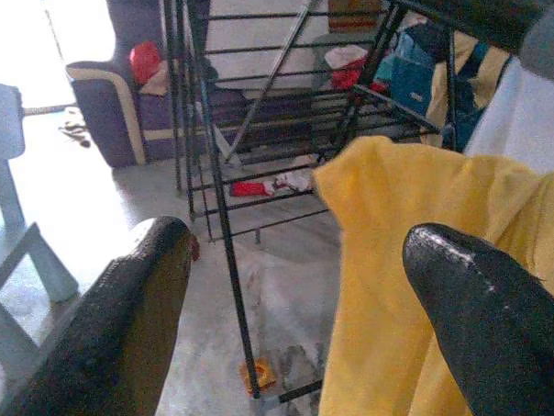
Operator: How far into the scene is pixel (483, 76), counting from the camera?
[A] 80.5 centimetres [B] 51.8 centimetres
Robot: A
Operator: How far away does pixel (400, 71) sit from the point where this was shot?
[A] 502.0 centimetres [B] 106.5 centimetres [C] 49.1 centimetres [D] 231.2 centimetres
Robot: B
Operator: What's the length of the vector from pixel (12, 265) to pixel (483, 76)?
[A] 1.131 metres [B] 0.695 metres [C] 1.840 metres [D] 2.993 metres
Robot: A
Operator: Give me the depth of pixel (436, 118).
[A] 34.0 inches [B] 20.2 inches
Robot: A
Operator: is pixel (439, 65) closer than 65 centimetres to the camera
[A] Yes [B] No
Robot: B
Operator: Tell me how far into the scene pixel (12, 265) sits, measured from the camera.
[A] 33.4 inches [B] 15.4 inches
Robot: A
